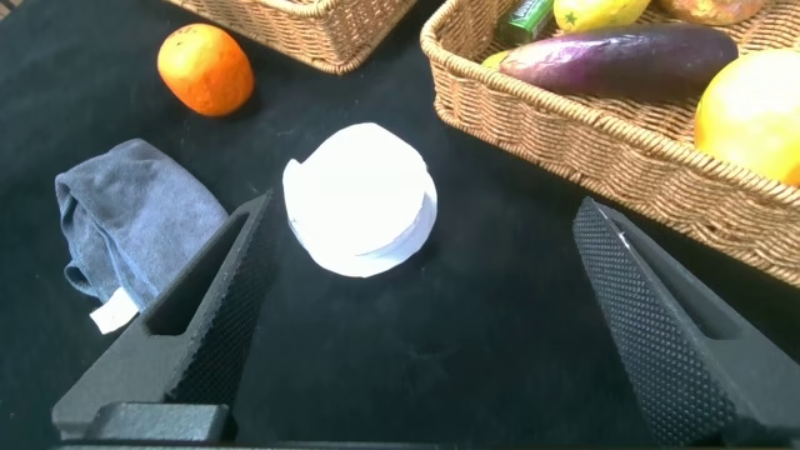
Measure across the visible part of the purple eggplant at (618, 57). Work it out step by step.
Real span ≈ 4.2 cm
Edges: (618, 28), (618, 96)
Span in the image = 96 − 28 = 68 px
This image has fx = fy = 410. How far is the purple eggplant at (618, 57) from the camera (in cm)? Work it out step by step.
Distance = focal length × real span ÷ span in the image = 410 × 4.2 ÷ 68 = 25.3 cm
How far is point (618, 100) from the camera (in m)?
0.284
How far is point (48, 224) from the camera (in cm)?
37.9
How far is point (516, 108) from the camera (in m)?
0.252
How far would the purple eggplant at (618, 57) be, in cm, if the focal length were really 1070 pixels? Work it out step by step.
Distance = focal length × real span ÷ span in the image = 1070 × 4.2 ÷ 68 = 66.1 cm
